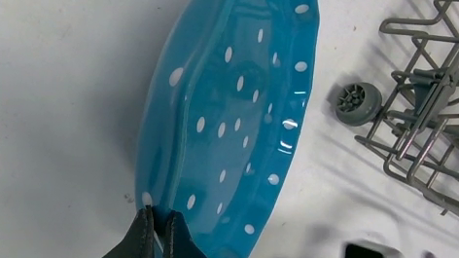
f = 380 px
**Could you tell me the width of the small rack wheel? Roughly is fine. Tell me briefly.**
4 cm, roughly.

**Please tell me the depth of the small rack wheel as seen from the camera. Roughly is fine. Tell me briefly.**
30 cm from the camera.

